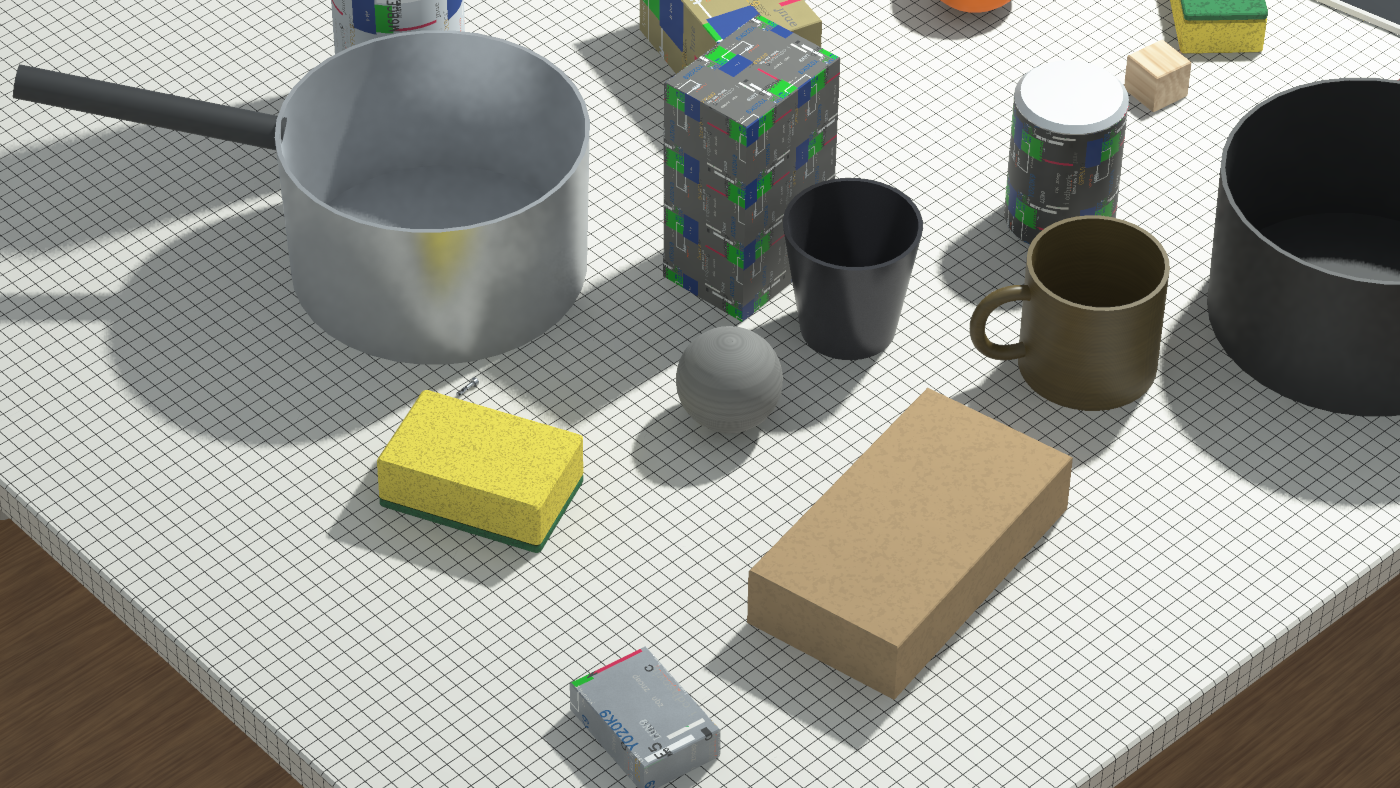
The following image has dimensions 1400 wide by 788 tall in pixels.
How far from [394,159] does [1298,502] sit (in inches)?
25.53

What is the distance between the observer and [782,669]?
2.291 meters

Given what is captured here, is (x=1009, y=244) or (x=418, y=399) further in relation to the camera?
(x=1009, y=244)

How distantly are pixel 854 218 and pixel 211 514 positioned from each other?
0.453m

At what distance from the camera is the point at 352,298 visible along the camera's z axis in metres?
2.454

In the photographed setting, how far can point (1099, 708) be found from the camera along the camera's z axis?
2.271 m

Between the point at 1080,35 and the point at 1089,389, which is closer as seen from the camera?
the point at 1089,389

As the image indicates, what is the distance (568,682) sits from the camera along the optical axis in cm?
228.2

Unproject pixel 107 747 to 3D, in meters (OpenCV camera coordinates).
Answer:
(-0.501, 0.299, 3.284)

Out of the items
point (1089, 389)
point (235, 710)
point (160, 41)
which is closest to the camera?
point (235, 710)

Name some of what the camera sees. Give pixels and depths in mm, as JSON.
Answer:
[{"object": "pot", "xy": [409, 168], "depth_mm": 2609}, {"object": "can", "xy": [1064, 146], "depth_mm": 2491}]

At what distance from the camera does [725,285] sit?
249.8cm

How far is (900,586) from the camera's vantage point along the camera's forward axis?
2277 millimetres

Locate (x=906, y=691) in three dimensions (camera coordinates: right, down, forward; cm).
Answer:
(12.1, 17.5, 228.0)

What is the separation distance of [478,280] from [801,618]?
0.321 meters

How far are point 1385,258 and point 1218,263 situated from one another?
146 mm

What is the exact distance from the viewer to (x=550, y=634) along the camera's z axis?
7.578 feet

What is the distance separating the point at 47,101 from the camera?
246.2 cm
